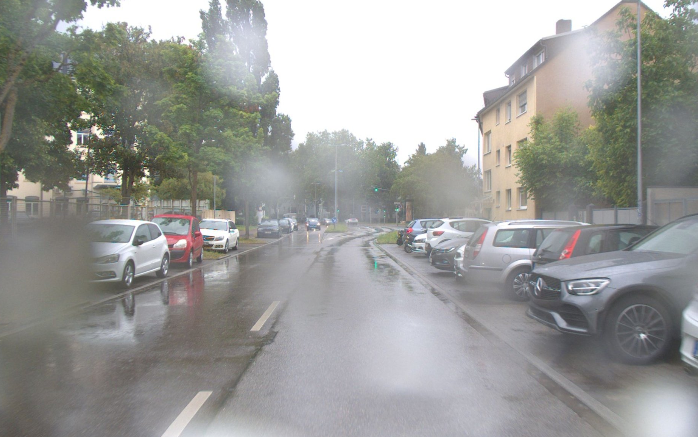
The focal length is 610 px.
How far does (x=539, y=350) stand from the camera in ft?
23.8

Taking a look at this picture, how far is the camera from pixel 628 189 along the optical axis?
2299cm

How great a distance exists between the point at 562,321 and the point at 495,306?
406 centimetres

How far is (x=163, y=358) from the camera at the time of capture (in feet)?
22.4

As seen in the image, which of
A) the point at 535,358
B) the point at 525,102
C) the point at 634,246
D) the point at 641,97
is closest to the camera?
the point at 535,358

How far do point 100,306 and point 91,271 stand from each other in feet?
2.34

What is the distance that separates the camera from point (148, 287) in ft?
46.6

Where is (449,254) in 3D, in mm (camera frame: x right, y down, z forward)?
(2725, 924, 16507)

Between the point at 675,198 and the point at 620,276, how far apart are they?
16.6 metres

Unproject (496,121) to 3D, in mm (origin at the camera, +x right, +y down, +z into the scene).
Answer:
(10049, -6324, 41637)

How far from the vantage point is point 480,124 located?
151ft

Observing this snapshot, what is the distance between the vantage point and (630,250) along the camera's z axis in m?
7.60

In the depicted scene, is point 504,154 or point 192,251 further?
point 504,154

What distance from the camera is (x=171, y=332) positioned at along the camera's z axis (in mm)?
8412

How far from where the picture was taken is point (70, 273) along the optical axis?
12911mm

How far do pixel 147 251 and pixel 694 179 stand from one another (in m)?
18.2

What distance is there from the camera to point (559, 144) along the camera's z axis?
3055cm

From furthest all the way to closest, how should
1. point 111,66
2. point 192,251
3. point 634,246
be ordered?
point 192,251, point 111,66, point 634,246

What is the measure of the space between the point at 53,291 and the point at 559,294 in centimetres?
878

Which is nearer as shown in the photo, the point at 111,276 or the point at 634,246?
the point at 634,246

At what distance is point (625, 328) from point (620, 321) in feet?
2.24

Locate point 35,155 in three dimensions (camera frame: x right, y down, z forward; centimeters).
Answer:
(-1579, -300, 3084)

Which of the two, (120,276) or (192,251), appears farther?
(192,251)
